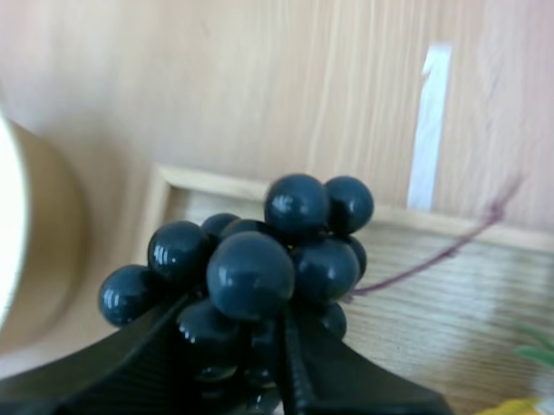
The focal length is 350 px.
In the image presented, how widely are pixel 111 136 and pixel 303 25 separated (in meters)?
0.126

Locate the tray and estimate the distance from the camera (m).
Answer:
[439, 288], 0.164 m

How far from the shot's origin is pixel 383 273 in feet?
0.548

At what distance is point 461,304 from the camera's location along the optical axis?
16.2 centimetres

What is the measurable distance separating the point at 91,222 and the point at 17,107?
88 millimetres

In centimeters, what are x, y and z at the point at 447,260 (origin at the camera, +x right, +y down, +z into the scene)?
(8.0, 2.5, 16.4)

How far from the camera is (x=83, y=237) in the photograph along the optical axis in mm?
190

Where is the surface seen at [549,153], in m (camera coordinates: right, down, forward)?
(0.135, -0.027, 0.172)

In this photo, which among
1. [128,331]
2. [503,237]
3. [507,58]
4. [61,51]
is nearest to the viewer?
[128,331]

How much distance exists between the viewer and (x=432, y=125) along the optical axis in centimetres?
18.1

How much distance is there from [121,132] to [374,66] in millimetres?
146

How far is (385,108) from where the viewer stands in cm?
18.5

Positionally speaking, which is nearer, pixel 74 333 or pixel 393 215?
pixel 393 215

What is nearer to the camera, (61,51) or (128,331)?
(128,331)

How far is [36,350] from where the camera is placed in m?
0.193

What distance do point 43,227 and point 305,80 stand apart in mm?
147

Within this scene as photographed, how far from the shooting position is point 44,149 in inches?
7.72

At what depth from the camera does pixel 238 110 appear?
0.195 metres
